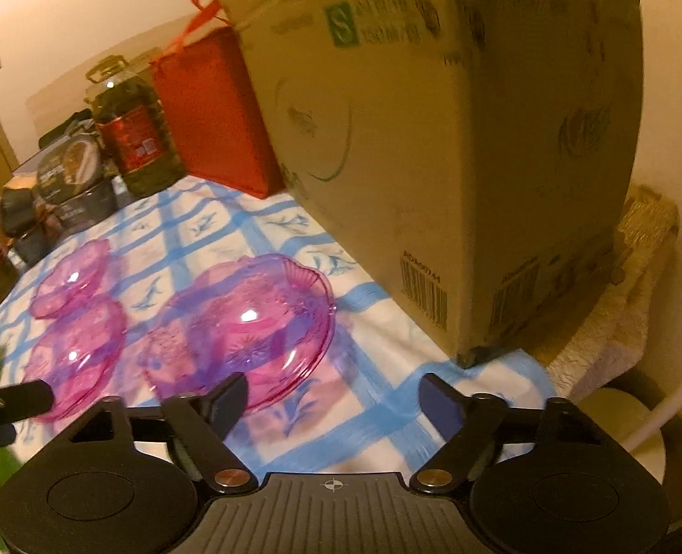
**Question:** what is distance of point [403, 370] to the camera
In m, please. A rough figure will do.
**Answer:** About 0.26 m from the camera.

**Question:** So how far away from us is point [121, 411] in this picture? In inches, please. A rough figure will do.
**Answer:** Maybe 3 in.

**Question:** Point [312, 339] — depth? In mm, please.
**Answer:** Roughly 307 mm from the viewpoint.

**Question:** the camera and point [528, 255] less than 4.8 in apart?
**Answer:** no

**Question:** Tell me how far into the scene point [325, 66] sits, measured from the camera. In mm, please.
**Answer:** Close to 210 mm.

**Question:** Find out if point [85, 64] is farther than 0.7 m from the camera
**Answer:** yes

